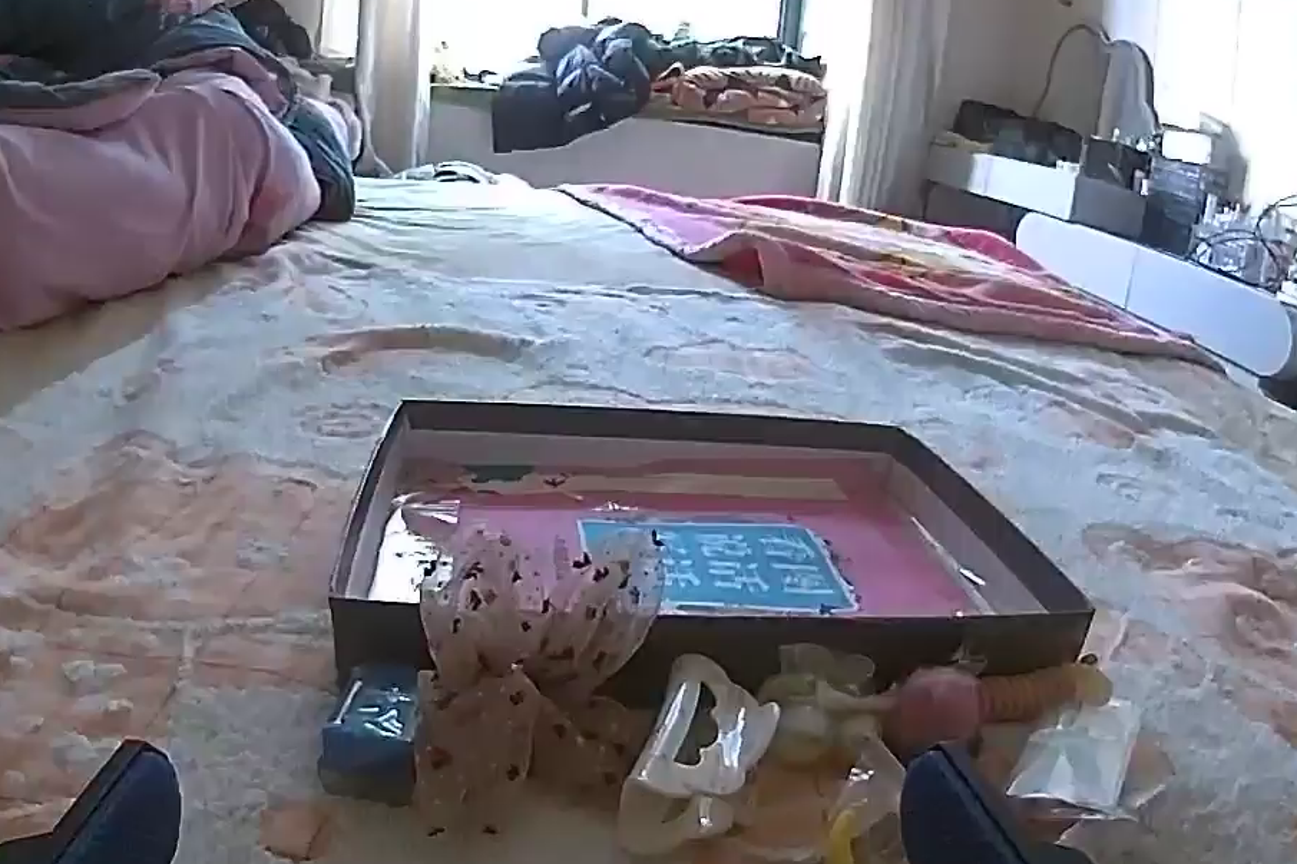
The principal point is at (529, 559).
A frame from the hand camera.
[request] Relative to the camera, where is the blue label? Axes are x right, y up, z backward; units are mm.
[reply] (88, -24, -404)
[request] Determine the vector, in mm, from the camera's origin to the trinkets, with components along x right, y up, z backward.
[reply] (60, -73, -246)
